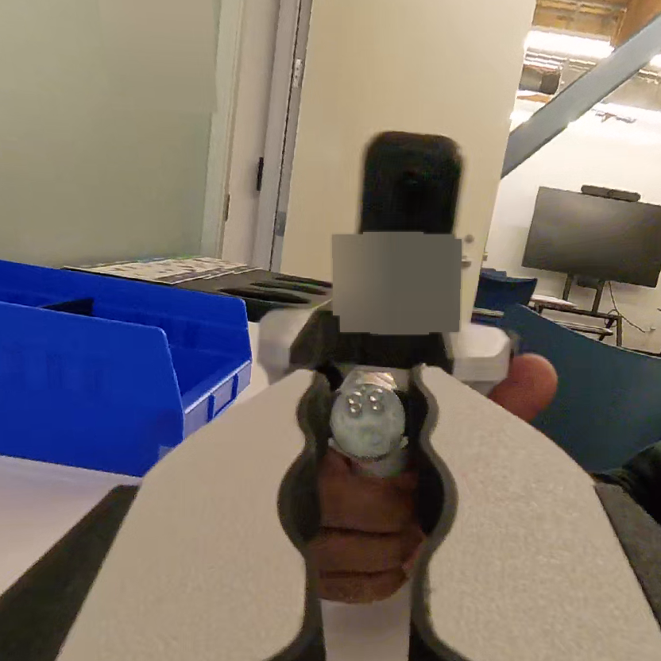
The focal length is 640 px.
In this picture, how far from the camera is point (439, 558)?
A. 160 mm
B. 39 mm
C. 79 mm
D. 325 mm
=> C. 79 mm
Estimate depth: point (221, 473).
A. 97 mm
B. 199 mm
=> A. 97 mm
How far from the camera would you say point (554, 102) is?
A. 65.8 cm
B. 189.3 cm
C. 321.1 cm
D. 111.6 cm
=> C. 321.1 cm
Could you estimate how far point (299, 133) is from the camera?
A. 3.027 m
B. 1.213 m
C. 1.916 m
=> A. 3.027 m
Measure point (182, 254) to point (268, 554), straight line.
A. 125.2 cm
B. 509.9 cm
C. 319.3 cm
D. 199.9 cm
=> D. 199.9 cm
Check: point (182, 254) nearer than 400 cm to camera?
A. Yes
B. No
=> A. Yes
